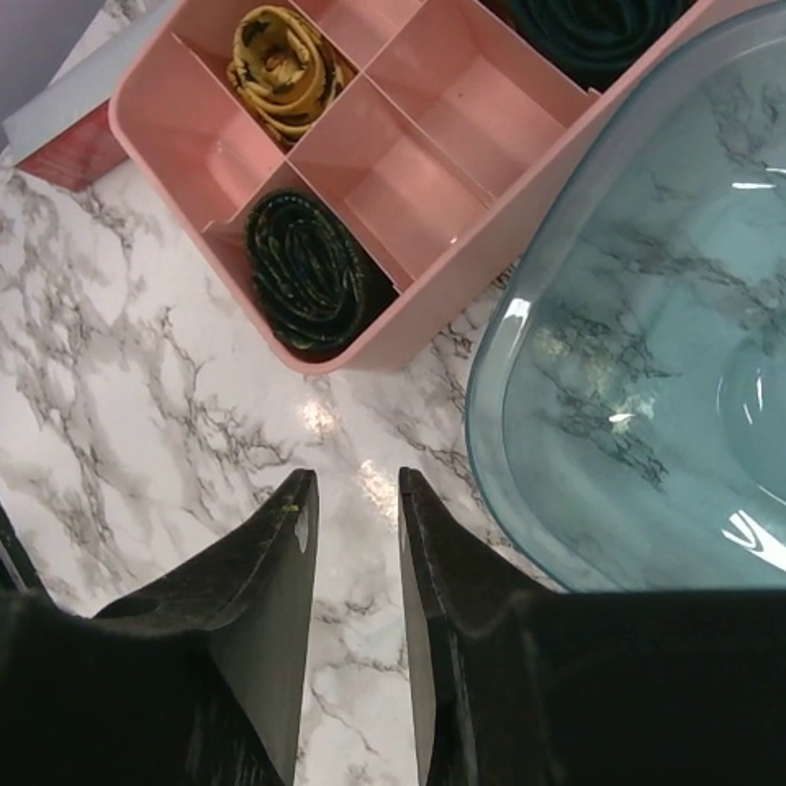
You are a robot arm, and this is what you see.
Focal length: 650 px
gripper pushed 50 centimetres where it points... still short of the pink tray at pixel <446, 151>? Return a boolean.
False

Which way is the fabric at pixel <321, 290> from the fingertips, left or right, and how far?
2.5 centimetres to the left.

how far is the pink tray off the gripper centerline, left or right?
4.5 centimetres to the right.

Is the fabric at pixel <321, 290> still farther away than 10 centimetres along the line the tool tip is pointing? Return a boolean.
True

